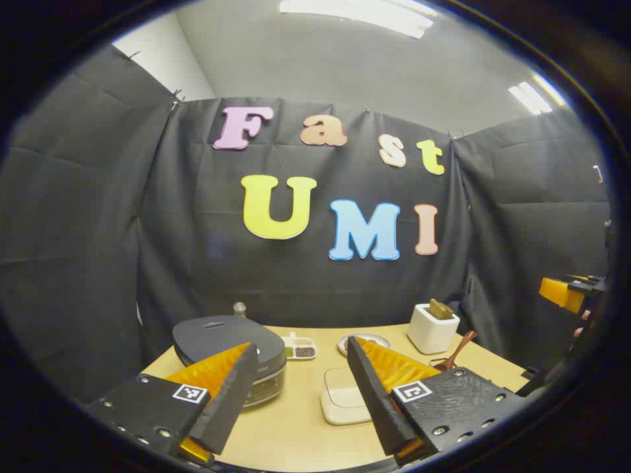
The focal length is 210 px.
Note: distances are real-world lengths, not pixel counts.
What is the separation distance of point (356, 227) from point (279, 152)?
56.9 cm

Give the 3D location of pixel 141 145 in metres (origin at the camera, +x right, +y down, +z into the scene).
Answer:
(-0.879, -0.550, 0.701)

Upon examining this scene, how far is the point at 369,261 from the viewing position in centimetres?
100.5

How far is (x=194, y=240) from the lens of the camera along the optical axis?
2.893 ft

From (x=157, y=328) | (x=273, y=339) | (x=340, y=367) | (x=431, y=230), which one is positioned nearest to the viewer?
(x=273, y=339)

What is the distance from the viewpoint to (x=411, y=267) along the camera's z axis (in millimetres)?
1040

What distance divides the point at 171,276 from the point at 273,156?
2.754ft

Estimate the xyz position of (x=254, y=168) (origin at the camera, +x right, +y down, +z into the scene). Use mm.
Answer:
(-289, -376, 938)

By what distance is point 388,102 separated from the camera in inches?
42.26

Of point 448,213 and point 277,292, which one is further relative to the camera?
point 448,213

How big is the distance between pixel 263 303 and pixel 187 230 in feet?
1.757

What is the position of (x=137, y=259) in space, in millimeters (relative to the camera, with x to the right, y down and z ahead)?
(-843, 119, 730)

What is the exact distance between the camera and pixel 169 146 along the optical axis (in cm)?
84.0

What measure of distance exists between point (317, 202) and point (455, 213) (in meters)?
0.877

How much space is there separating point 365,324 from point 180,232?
3.494 ft

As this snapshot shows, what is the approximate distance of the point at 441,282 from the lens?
1061 millimetres

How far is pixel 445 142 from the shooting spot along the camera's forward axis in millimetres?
1119

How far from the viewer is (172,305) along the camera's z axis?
812mm

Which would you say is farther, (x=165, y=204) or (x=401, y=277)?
(x=401, y=277)

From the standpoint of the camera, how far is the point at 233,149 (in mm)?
927

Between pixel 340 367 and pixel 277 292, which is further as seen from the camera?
pixel 277 292

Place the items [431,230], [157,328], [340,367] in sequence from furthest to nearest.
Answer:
[431,230], [157,328], [340,367]

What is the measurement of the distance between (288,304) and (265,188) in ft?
2.070
